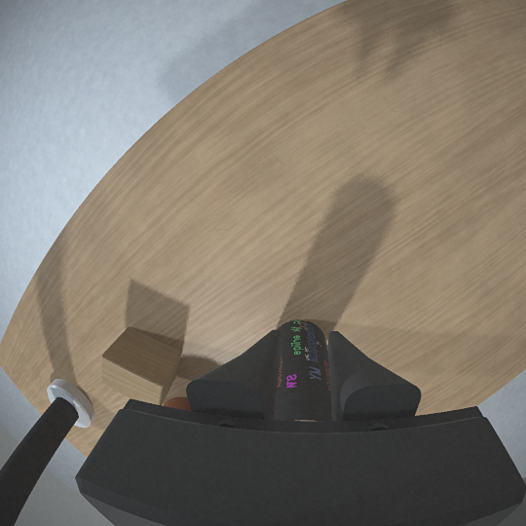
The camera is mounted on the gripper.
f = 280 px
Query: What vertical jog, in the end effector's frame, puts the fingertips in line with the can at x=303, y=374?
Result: down 2.7 inches
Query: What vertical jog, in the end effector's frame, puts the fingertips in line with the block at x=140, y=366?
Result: down 4.0 inches
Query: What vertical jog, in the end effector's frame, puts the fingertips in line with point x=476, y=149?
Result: up 4.0 inches
